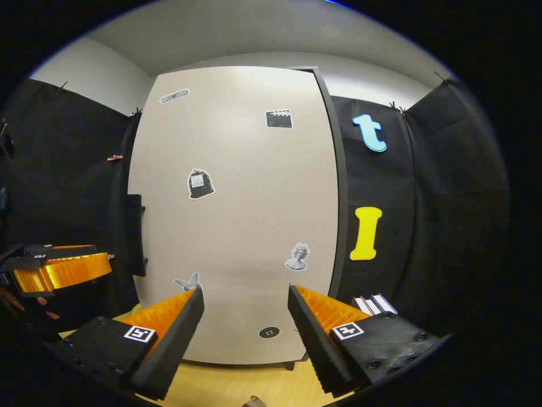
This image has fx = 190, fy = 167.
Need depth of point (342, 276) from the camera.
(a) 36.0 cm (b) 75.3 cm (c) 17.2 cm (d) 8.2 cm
b
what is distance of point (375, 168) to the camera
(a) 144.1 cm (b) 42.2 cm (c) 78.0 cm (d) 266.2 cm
c
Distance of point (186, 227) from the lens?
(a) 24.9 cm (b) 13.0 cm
a
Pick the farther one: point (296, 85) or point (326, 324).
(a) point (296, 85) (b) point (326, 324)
a
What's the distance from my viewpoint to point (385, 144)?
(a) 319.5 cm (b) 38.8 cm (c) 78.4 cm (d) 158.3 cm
c
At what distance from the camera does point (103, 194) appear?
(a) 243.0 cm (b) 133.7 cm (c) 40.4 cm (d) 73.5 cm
d
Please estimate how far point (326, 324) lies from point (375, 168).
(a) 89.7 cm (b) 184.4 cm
a
